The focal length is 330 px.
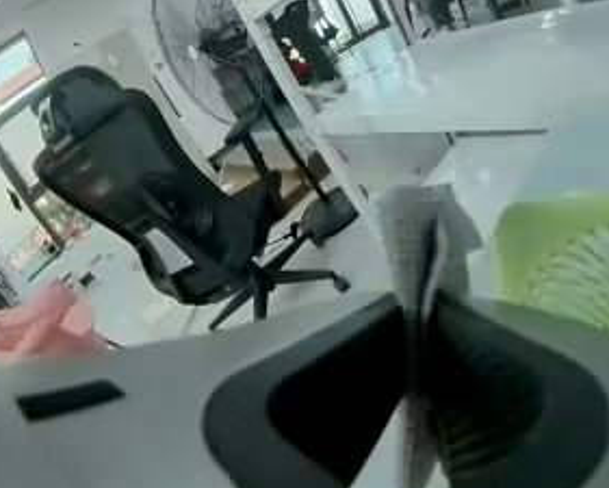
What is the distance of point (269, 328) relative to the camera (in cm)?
9.7

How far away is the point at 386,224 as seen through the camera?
0.103 m

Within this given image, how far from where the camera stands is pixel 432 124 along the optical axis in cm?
57.7

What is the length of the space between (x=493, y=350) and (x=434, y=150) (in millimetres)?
1779

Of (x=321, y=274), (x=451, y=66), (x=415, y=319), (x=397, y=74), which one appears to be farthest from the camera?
(x=321, y=274)

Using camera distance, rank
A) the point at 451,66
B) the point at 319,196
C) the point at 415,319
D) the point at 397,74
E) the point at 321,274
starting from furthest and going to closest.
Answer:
the point at 319,196 > the point at 321,274 > the point at 397,74 > the point at 451,66 > the point at 415,319

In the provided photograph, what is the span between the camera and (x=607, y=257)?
0.295 feet

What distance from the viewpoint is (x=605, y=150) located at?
24.3cm

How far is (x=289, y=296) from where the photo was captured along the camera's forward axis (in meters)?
1.566

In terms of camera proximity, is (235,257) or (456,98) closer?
(456,98)

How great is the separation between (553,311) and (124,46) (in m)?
3.852

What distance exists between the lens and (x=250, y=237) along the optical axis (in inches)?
44.44

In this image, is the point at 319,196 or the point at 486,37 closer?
the point at 486,37

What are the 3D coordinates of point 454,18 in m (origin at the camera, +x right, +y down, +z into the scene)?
(1.401, -2.205, 2.446)

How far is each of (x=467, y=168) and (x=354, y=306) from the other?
121.5 cm

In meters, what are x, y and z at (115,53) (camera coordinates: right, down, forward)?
(-1.982, -1.661, 2.837)

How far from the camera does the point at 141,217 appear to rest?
104.7cm

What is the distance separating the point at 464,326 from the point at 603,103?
0.441 m

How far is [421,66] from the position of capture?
80.1cm

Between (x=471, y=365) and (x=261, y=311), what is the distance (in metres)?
1.347

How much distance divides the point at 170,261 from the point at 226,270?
19.8 cm

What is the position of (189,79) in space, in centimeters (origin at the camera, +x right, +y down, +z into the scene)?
(-127.2, -157.9, 314.8)

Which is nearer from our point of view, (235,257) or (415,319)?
(415,319)
